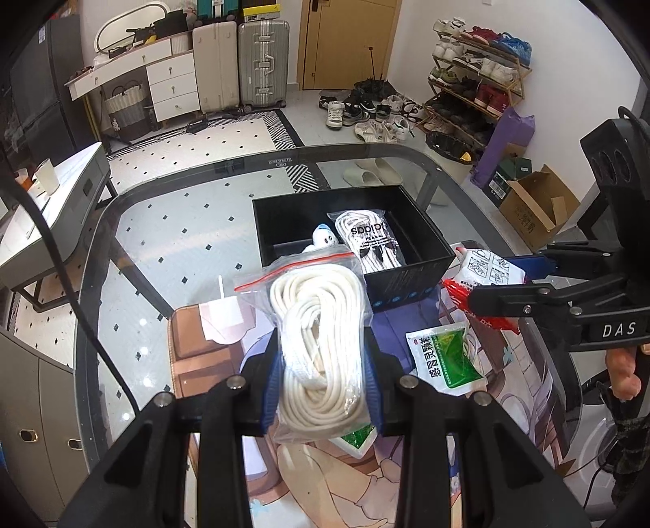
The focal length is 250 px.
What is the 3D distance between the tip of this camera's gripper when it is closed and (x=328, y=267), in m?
0.037

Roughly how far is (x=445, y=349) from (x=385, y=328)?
0.068 meters

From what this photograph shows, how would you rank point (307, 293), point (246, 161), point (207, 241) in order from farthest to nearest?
1. point (207, 241)
2. point (246, 161)
3. point (307, 293)

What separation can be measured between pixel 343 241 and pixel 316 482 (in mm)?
251

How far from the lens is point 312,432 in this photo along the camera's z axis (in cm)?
8.9

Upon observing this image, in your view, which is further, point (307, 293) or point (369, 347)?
point (307, 293)

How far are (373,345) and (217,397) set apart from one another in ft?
0.218

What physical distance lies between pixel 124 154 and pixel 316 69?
5.851ft

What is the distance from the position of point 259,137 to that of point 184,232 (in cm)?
78.4

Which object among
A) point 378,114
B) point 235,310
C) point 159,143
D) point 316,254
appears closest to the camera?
point 316,254

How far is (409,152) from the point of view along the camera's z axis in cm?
50.8

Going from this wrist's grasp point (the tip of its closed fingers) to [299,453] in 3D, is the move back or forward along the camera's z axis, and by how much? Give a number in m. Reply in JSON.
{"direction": "forward", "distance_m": 0.045}

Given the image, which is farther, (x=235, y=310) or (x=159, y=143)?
(x=159, y=143)

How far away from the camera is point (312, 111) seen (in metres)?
1.584

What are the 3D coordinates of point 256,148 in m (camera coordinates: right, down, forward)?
(-0.367, -0.658, 1.209)

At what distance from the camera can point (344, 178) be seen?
1.101 meters

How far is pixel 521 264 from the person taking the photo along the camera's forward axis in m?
0.146

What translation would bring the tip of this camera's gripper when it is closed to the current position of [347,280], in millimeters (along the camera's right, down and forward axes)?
(13, -29, 6)

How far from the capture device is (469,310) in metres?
0.138

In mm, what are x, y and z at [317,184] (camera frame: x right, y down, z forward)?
(-29, -378, 1062)

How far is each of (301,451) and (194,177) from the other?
1.482 feet

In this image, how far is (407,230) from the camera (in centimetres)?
28.6

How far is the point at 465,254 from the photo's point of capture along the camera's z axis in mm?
157

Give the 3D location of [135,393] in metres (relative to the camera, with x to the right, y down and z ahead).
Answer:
(-0.562, 0.367, 0.516)

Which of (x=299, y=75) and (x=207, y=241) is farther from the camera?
(x=299, y=75)

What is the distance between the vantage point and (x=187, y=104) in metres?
1.291

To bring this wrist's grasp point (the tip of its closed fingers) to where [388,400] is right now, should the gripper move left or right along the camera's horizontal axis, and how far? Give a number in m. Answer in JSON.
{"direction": "right", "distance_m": 0.022}
